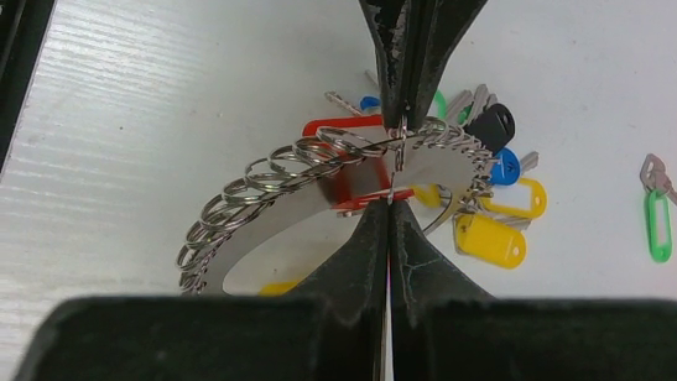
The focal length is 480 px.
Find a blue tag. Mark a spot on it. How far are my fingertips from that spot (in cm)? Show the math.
Where the fingertips would meet: pixel (389, 209), depth ≈ 14.9 cm
Blue tag: pixel (504, 175), depth ≈ 26.3 cm
Forward = object depth − fingertip depth = 26.3 − 14.9 = 11.4 cm
Right of the fingertips ≈ 6.1 cm
Down from the fingertips ≈ -0.6 cm
Distance = √(forward² + right² + down²) = √(11.4² + 6.1² + (-0.6)²) = 12.9 cm
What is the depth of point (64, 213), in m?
0.180
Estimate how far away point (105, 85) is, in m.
0.190
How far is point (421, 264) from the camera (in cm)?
9.3
